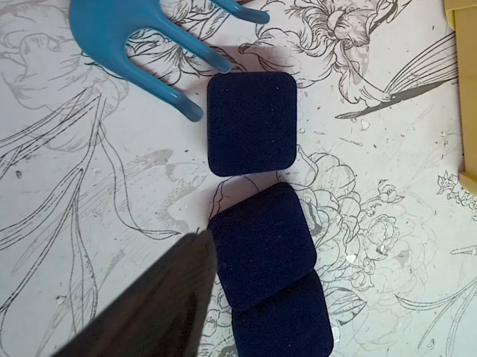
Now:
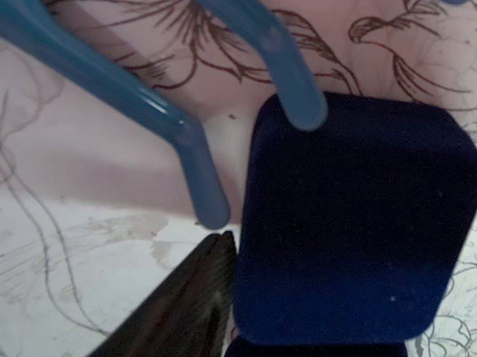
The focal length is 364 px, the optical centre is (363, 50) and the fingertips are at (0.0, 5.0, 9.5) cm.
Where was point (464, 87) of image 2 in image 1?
[290, 64]
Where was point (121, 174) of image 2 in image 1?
[152, 130]
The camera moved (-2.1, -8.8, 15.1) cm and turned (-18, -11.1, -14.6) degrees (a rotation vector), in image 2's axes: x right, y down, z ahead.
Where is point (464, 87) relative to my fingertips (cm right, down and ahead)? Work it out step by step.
Same point in image 1: (290, 64)
Lens distortion: small
Corrected for the turn = (290, 64) rotated by (18, 11.1, 14.6) degrees = (373, -62)
Shift in y = -62 - 87 = -149 px
Pixels from centre = -62 - 50 = -112 px
Depth = (focal length * move down - pixels from centre * move ahead) / shift = (364 * (-8.8) - (-112) * 15.1) / (-149) = (-3203.2 - (-1691.2)) / (-149) = -1512 / (-149) = 10.1 cm
Right of the camera = (x - centre x) * depth / focal length = (464 - 363) * 10.1 / 364 = 2.8 cm
Down from the camera = (y - centre y) * depth / focal length = (87 - 50) * 10.1 / 364 = 1.0 cm
From the fingertips = (right, down, depth) - fingertips = (2.8, 1.0, 10.1) - (0.0, 5.0, 9.5) = (2.8, -4.0, 0.6) cm
Between the fingers? no
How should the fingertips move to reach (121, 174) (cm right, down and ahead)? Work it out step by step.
Same point in image 1: (152, 130)
Lens distortion: small
Corrected for the turn = (152, 130) rotated by (18, 11.1, 14.6) degrees = (239, -29)
Shift in y = -29 - 174 = -203 px
Pixels from centre = -29 - 50 = -79 px
Depth = (focal length * move down - pixels from centre * move ahead) / shift = (364 * (-8.8) - (-79) * 15.1) / (-203) = (-3203.2 - (-1192.9)) / (-203) = -2010.3 / (-203) = 9.9 cm
Right of the camera ≈ -6.6 cm
Down from the camera ≈ 3.2 cm
From the fingertips = (right, down, depth) - fingertips = (-6.6, 3.2, 9.9) - (0.0, 5.0, 9.5) = (-6.6, -1.8, 0.4) cm
Between the fingers? no
